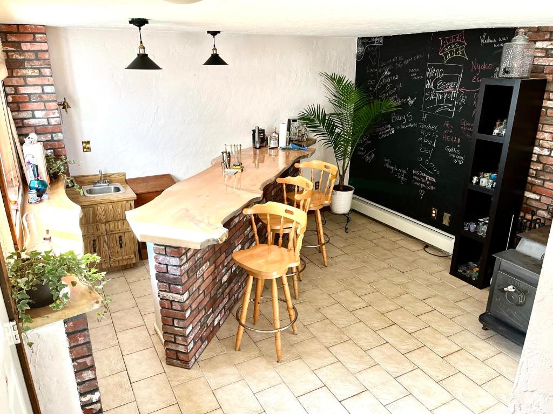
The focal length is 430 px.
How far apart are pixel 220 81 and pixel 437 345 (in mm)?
3584

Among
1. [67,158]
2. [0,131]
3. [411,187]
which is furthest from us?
[411,187]

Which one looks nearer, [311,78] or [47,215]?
[47,215]

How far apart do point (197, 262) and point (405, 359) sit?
168 centimetres

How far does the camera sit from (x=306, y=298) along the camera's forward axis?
12.8 feet

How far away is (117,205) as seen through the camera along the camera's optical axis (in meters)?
4.16

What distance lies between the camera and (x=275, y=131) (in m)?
5.46

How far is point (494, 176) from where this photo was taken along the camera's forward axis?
391 centimetres

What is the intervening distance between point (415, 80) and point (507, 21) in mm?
1804

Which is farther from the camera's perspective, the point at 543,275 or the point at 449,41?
the point at 449,41

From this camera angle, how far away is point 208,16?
8.88 ft

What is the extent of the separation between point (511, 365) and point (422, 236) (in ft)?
6.91

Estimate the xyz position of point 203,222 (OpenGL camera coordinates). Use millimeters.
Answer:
(-467, -102, -2736)

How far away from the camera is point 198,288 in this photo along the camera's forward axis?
3035 mm

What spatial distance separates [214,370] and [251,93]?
3.37m

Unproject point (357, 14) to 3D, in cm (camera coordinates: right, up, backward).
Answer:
(48, 115, -255)

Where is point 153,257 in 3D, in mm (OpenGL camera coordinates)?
(-819, -335, -2842)

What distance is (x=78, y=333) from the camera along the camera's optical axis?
2053 millimetres

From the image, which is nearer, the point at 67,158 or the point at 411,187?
the point at 67,158

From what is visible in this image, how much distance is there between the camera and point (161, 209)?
2.96m

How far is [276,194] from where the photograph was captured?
4930 mm

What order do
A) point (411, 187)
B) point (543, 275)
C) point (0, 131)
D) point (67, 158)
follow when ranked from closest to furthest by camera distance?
1. point (543, 275)
2. point (0, 131)
3. point (67, 158)
4. point (411, 187)

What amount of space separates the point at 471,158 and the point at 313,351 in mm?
2289
